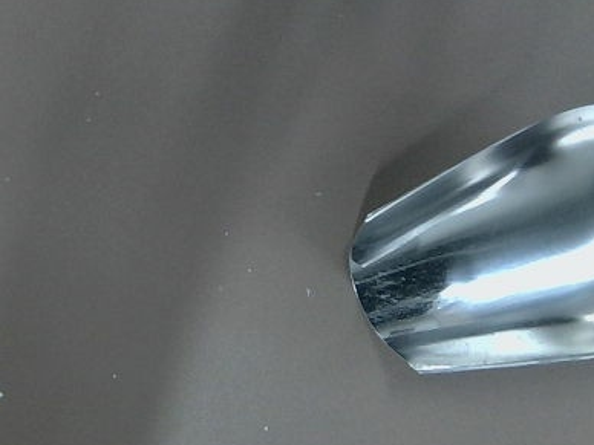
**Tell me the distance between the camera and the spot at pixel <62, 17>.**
Approximately 29.7 cm.

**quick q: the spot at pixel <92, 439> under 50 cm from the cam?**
yes

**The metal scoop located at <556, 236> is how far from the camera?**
Close to 29.1 cm.

